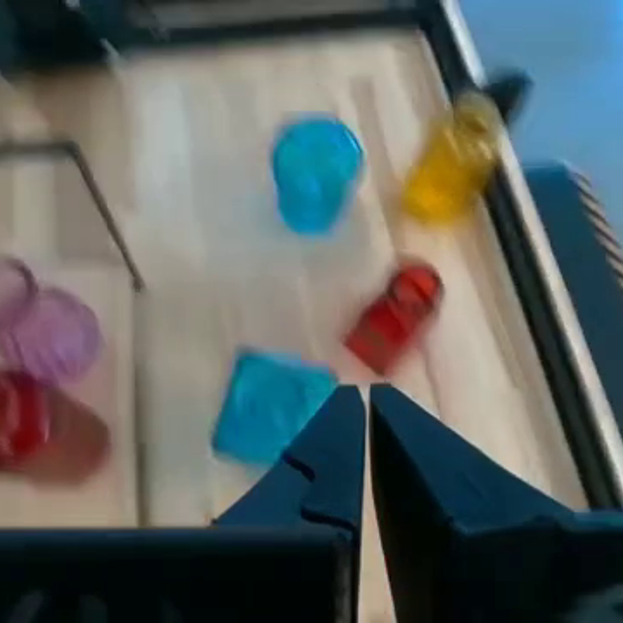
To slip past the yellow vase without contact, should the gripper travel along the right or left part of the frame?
left
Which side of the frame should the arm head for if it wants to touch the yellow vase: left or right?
right
